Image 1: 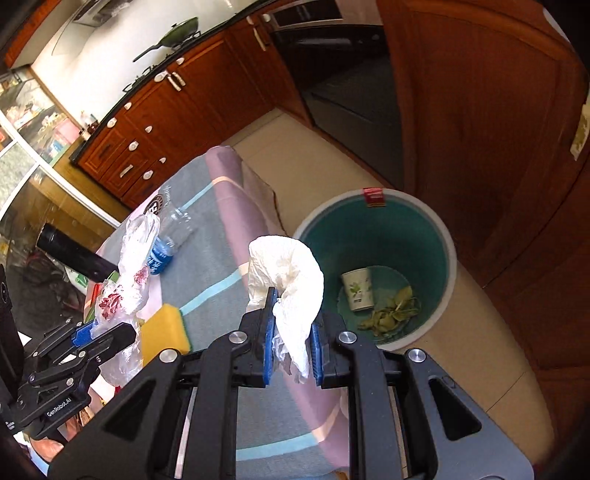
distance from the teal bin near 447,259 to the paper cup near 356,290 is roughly 239 millimeters
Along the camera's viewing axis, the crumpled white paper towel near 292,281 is 111 millimeters out.
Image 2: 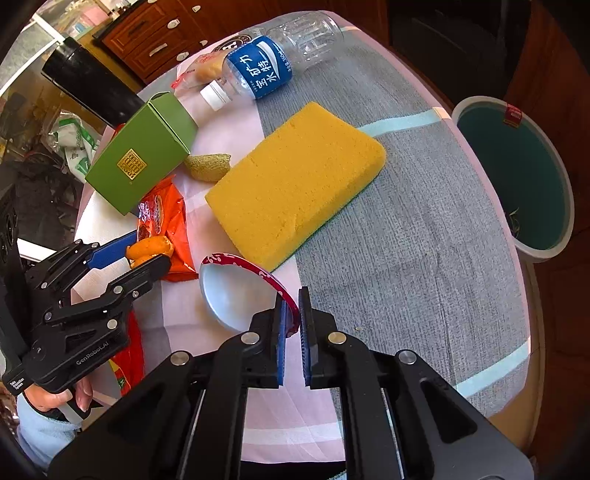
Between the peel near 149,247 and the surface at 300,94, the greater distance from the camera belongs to the surface at 300,94.
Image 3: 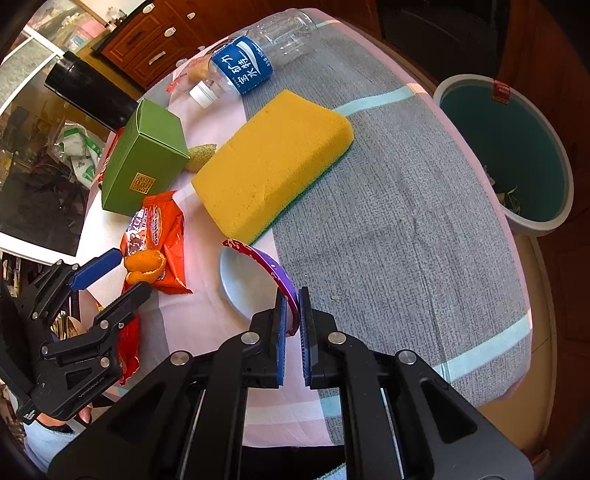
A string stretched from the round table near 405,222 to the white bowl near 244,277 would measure 117 millimeters.
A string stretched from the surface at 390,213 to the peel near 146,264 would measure 187 millimeters.
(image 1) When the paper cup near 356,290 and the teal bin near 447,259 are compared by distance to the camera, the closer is the teal bin.
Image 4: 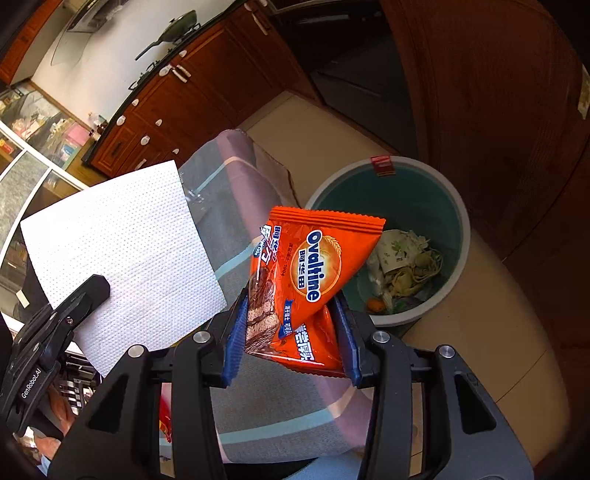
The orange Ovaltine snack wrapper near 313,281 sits 106 millimeters from the camera.
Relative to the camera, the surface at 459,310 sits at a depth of 496 millimeters.
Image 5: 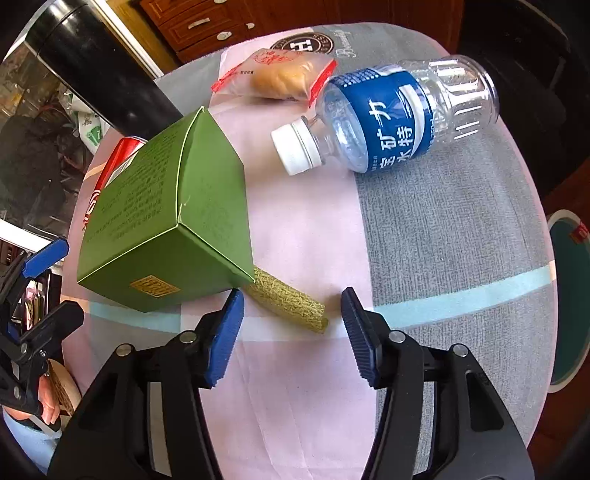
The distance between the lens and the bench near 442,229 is 122 millimeters.
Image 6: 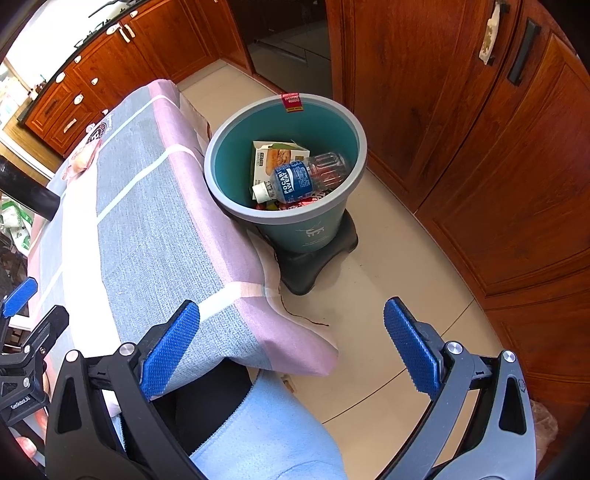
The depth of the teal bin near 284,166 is 344 millimeters.
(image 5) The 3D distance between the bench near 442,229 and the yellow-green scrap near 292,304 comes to 104 millimeters.
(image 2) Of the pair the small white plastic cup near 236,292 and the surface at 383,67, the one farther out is the surface at 383,67.
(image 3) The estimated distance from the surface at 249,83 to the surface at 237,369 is 251 millimeters.
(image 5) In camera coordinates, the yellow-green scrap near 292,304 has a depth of 111 millimeters.
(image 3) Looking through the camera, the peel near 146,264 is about 156 millimeters away.
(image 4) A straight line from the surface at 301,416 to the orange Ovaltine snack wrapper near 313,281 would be 165 millimeters long.
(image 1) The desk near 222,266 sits 297 millimeters from the camera.
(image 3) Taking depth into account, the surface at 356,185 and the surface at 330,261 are 56 millimeters apart.
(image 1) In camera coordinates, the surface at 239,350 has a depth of 73 millimeters.
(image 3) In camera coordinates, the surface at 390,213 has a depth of 138 millimeters.
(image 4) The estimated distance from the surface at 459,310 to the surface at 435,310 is 81 millimeters.
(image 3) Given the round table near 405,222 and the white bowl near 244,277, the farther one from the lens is the white bowl.
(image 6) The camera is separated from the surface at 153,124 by 292 millimeters.
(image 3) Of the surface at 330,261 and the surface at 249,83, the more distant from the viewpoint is the surface at 249,83.
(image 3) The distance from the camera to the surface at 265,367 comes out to 66 millimeters.
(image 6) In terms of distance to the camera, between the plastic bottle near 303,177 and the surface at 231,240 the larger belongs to the plastic bottle near 303,177.
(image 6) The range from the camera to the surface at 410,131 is 399 millimeters.
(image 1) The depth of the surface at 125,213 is 1320 millimeters.
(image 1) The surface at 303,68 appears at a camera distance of 638 millimeters.
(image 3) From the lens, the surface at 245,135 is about 159 millimeters away.
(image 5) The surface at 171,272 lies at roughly 93 millimeters from the camera.
